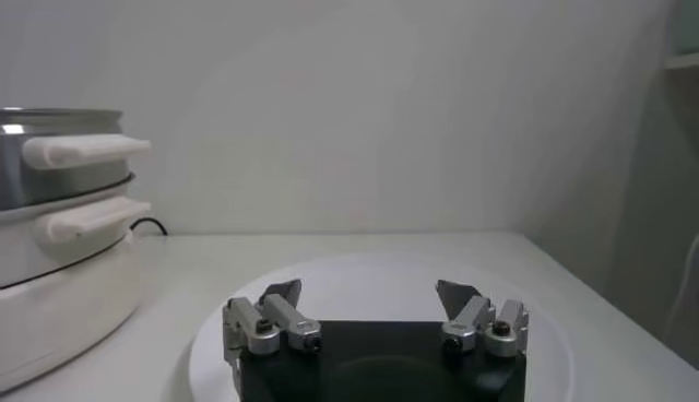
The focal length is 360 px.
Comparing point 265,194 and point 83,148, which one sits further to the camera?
point 265,194

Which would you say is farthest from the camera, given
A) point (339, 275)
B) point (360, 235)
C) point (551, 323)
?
point (360, 235)

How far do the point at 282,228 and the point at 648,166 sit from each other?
0.649 meters

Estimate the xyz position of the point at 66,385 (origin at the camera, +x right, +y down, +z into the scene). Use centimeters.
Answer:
(-24.2, 15.3, 29.8)

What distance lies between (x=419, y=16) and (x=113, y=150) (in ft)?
1.562

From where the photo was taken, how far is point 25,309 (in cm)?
28.4

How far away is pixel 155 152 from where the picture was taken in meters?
0.638

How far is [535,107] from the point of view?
59.2cm

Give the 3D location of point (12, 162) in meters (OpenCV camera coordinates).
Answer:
(-0.253, -0.030, 0.263)

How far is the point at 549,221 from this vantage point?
0.642 meters

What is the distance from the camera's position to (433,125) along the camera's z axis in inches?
23.78

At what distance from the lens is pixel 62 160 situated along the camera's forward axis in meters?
0.270

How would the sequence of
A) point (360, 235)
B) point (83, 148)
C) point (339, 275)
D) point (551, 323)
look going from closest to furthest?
point (83, 148), point (551, 323), point (339, 275), point (360, 235)

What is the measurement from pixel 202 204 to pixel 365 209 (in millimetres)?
299

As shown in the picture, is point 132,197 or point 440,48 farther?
point 132,197

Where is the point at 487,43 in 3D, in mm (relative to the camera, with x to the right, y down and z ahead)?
(215, -255, 569)

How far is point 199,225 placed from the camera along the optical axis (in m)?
0.667

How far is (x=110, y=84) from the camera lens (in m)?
0.619

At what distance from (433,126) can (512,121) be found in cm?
13.4

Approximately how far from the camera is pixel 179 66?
605 mm

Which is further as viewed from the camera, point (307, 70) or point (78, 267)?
point (307, 70)

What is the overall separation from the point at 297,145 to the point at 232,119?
0.122 meters

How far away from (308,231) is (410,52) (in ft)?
1.154
